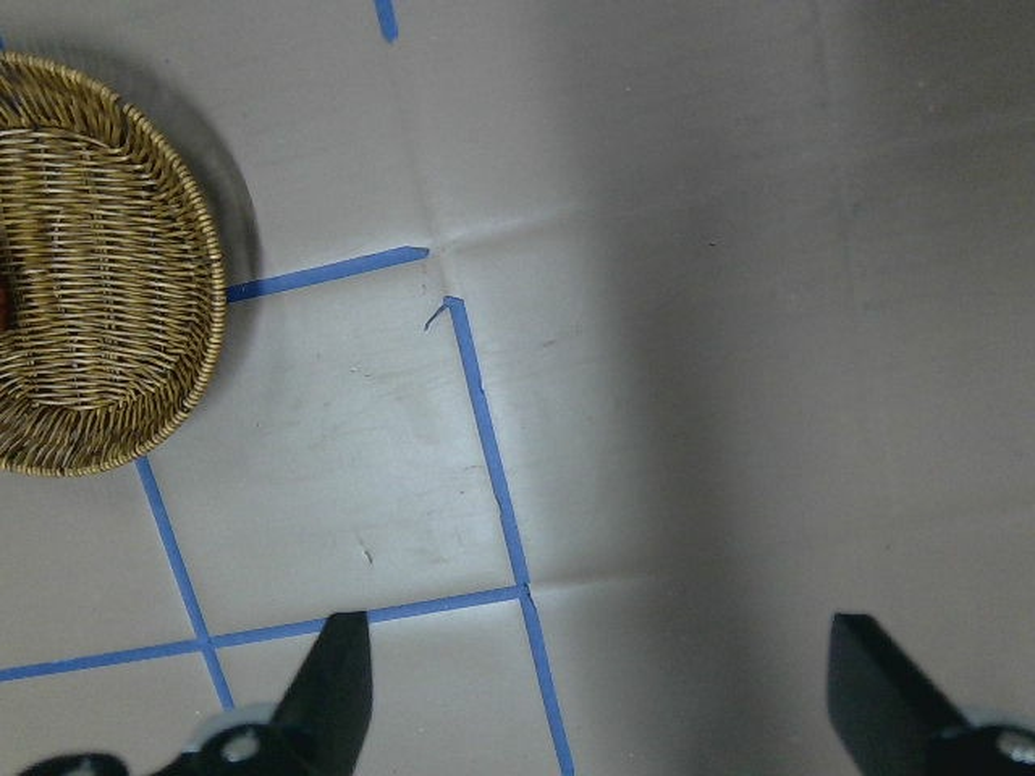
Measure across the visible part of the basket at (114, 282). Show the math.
Actual span: about 22.3 cm
Edge pixels: (112, 91), (112, 466)
Span in pixels = 466 - 91 = 375 px
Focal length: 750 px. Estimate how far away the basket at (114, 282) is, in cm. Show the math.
Distance from the camera = focal length * actual span / span in pixels = 750 * 22.3 / 375 = 44.6 cm
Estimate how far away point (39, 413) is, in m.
0.49
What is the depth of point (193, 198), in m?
0.42
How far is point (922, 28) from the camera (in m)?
0.41
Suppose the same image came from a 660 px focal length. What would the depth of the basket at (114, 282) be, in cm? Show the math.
Distance from the camera = focal length * actual span / span in pixels = 660 * 22.3 / 375 = 39.2 cm
